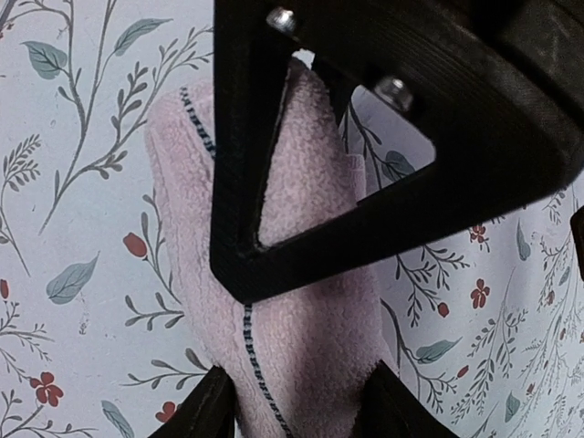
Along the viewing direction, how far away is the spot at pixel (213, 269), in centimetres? 7.7 centimetres
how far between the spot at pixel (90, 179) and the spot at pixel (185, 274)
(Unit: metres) 0.061 metres
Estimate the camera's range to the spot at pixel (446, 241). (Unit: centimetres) 14.4 centimetres
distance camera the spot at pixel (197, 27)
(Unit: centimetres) 11.3 centimetres
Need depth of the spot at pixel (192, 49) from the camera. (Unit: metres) 0.113 metres
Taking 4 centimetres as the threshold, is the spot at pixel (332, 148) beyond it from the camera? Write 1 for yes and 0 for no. 1
